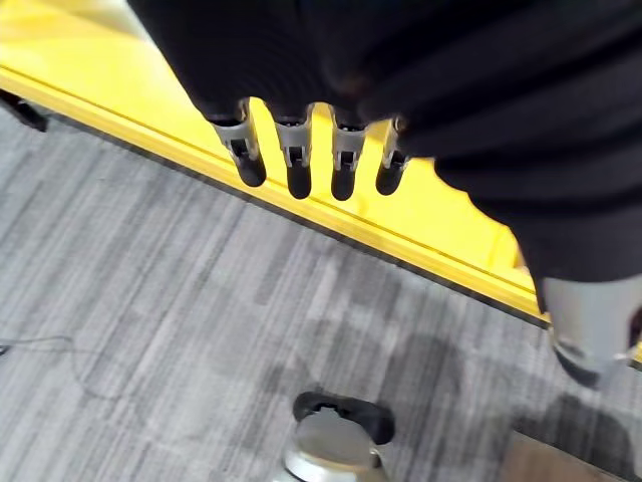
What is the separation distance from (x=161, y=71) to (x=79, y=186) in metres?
0.336

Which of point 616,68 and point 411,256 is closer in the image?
point 616,68

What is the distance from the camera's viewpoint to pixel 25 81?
46.5 cm

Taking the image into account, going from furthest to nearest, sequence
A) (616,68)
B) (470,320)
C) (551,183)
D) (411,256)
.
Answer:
(470,320), (411,256), (551,183), (616,68)

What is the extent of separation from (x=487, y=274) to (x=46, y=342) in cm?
76.4

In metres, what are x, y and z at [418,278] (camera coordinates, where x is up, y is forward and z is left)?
(-0.040, 0.632, -0.185)

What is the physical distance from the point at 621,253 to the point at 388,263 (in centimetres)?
55.3

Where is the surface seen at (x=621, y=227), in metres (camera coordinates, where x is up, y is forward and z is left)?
(0.008, 0.077, -0.073)

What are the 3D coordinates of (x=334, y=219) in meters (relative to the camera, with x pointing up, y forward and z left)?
(0.057, 0.450, -0.010)

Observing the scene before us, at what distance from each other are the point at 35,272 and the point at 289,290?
1.609 feet

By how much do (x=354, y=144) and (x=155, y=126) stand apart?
1.430 feet

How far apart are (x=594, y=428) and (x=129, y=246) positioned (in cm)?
95.4

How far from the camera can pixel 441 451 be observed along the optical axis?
567mm

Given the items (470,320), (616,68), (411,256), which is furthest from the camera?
(470,320)

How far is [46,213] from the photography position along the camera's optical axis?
62.6 centimetres

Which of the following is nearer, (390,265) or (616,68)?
(616,68)

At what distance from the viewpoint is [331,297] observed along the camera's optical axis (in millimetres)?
620

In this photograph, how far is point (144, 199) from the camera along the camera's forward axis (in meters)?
0.643

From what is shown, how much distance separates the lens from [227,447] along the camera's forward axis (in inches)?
21.99

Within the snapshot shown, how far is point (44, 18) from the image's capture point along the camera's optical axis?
19.11 inches

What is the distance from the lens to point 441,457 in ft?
1.854

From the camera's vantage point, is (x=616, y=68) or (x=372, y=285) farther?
(x=372, y=285)

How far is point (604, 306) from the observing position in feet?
0.347
